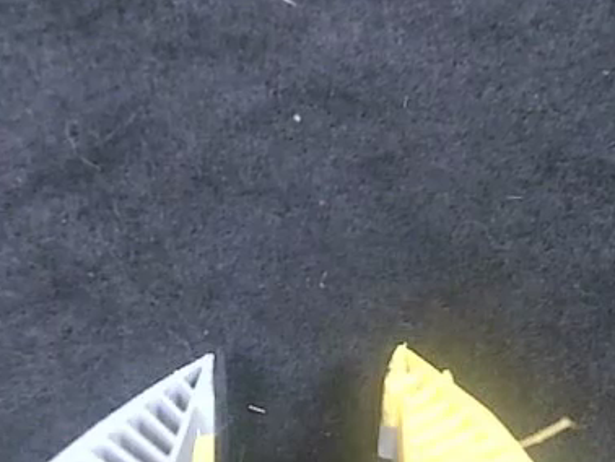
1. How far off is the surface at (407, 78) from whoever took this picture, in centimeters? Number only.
13.4
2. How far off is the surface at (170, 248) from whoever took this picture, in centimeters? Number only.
12.8
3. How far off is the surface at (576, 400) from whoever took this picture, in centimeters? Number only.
14.3
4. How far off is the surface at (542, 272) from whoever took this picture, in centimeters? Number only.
14.0
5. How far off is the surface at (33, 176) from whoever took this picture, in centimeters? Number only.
12.3
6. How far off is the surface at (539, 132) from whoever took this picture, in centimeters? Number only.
13.9
